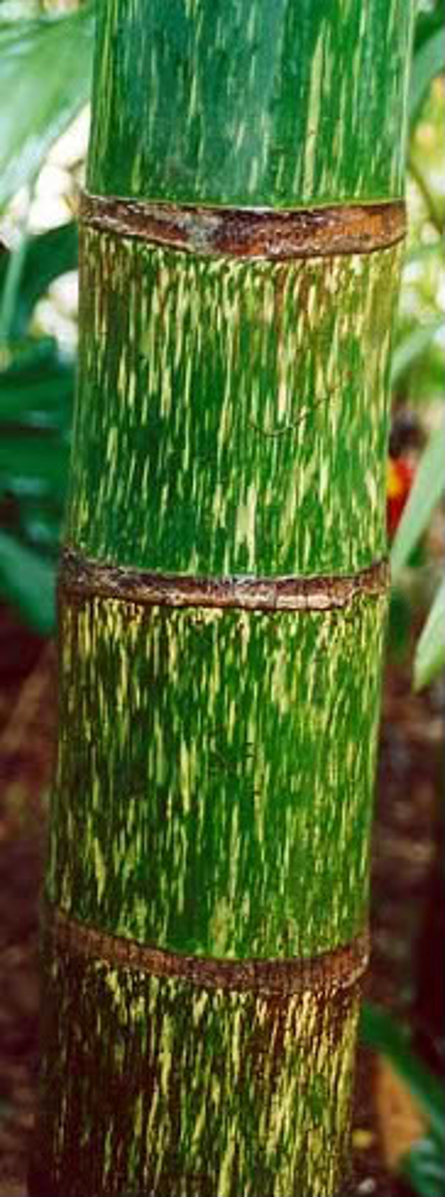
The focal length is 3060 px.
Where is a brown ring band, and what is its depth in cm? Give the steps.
Location: (216, 589)
Edges: (59, 582), (385, 592)
Apparent span = sqrt((385 - 59)^2 + (592 - 582)^2) = 326 px
Physical span ≈ 8.0 cm
Depth = focal length * physical span / apparent span = 3060 * 8.0 / 326 = 75.1 cm
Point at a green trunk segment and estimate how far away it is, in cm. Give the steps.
Location: (216, 775)
Edges: (211, 951), (221, 614)
Apparent span = sqrt((221 - 211)^2 + (951 - 614)^2) = 337 px
Physical span ≈ 8.4 cm
Depth = focal length * physical span / apparent span = 3060 * 8.4 / 337 = 76.3 cm
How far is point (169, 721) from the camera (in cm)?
75.9
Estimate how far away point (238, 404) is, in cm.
73.4
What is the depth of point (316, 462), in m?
0.745
